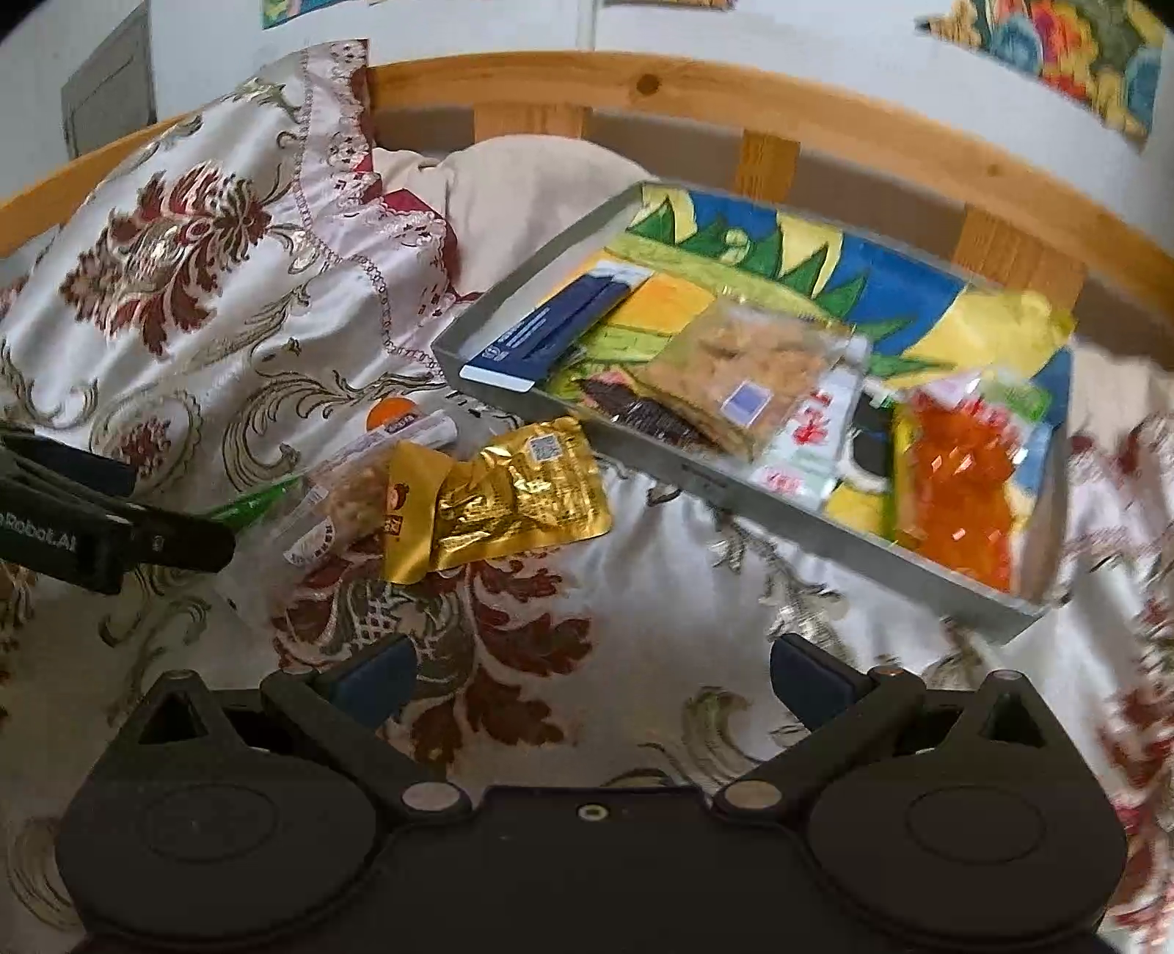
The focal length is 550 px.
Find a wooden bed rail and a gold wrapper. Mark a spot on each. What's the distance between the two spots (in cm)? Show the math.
Wooden bed rail: at (853, 127), depth ≈ 30.4 cm
Gold wrapper: at (532, 488), depth ≈ 24.8 cm
Difference across the image ≈ 35.5 cm
Depth difference = 30.4 - 24.8 = 5.6 cm
Straight-line distance = sqrt(difference across the image^2 + depth difference^2) = sqrt(35.5^2 + 5.6^2) = 35.9 cm
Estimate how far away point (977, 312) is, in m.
0.30
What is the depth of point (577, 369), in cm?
32.3
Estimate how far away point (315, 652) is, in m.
0.20
